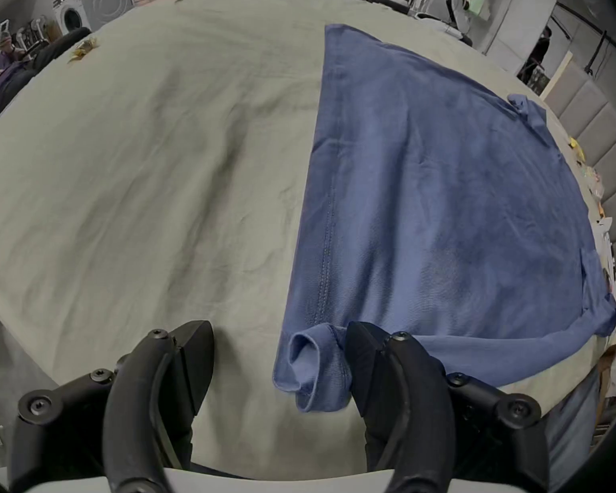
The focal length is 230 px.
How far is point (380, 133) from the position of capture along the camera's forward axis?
171 mm

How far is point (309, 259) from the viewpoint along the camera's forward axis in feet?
0.439

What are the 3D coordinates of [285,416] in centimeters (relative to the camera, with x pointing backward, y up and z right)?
(-10.8, -9.7, -0.9)

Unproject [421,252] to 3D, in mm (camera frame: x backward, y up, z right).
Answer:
(-147, -6, 78)

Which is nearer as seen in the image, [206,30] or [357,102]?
[357,102]

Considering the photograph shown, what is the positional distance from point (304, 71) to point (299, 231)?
0.189 meters

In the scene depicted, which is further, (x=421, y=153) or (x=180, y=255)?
(x=421, y=153)

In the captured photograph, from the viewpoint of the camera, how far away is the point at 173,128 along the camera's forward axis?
0.149 m

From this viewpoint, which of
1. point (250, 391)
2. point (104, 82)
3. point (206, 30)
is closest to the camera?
point (250, 391)

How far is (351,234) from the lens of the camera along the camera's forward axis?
142 millimetres

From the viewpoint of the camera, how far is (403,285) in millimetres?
140

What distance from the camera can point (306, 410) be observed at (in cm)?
10.8

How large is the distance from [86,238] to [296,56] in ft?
0.958

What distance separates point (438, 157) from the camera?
0.578ft

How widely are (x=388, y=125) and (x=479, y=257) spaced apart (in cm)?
13.4

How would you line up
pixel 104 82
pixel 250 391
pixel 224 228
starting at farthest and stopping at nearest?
1. pixel 104 82
2. pixel 224 228
3. pixel 250 391

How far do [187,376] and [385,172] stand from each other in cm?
17.3

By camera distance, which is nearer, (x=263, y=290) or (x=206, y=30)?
(x=263, y=290)

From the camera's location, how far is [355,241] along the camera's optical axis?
5.52 inches

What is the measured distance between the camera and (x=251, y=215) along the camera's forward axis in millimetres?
136

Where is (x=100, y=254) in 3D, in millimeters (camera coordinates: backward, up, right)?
(-109, -9, -137)

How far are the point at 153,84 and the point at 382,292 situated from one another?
0.299 meters

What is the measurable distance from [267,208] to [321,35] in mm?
326
